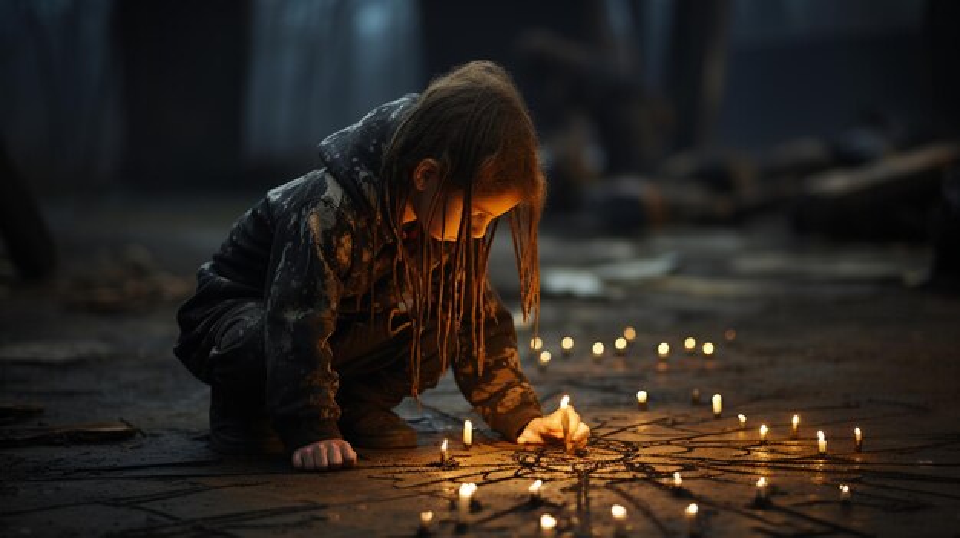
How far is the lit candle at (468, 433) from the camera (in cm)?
358.4
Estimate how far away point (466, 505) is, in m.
2.87
